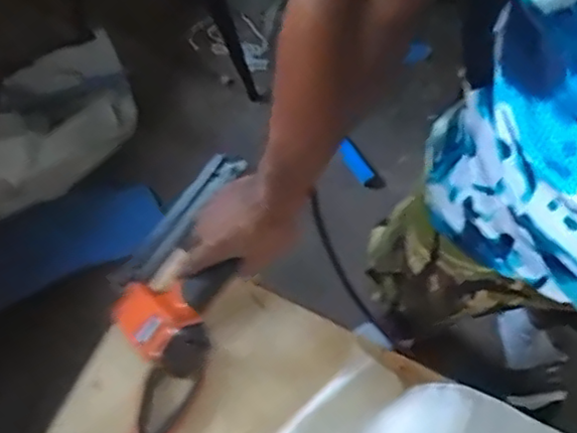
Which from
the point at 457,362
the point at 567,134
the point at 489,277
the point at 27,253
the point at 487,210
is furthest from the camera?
the point at 27,253

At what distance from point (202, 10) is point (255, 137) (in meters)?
0.31

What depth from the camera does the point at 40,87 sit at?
1.50 meters

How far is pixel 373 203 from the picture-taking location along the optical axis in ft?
4.52

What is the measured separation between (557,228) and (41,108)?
133.9cm

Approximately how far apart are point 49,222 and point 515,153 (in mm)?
1177

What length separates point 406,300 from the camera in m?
0.72

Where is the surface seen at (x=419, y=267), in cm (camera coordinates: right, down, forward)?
(13.3, 5.2, 64.8)

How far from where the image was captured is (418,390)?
26.74 inches

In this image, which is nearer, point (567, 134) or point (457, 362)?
point (567, 134)

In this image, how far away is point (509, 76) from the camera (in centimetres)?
38.6

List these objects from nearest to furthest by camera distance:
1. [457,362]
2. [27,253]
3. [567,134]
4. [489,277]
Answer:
[567,134]
[489,277]
[457,362]
[27,253]

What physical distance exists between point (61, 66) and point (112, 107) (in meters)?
0.22

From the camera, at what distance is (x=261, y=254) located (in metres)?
0.62

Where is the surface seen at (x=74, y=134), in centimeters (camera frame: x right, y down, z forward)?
(-44.5, -17.0, 137.1)

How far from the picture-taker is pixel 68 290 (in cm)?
141.9

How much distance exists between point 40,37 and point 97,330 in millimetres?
706

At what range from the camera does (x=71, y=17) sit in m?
1.64

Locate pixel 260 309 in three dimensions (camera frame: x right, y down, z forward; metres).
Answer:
(-0.033, 0.110, 0.759)

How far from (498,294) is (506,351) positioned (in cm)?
64.1

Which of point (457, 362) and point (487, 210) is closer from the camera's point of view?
point (487, 210)

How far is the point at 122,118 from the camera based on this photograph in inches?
55.35

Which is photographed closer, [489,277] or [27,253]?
[489,277]
